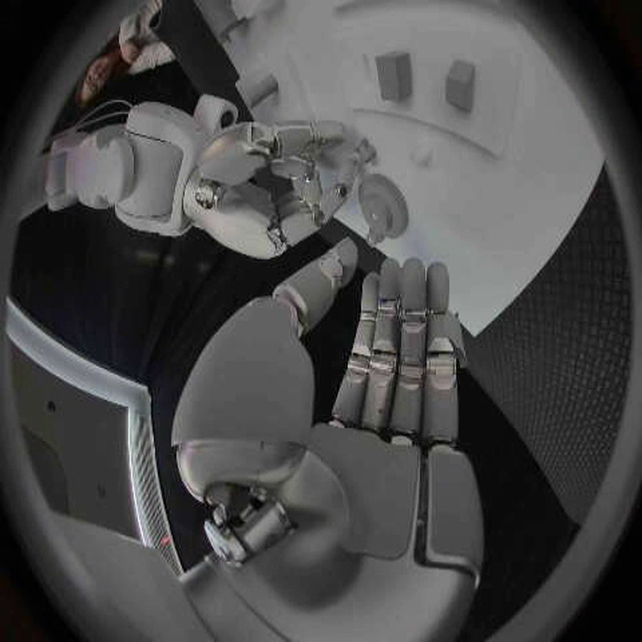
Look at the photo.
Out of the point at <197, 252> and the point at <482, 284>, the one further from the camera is the point at <197, 252>.
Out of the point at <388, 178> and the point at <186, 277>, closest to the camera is the point at <388, 178>.
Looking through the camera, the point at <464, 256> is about 12.0cm away.
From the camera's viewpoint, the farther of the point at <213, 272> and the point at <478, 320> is the point at <213, 272>.
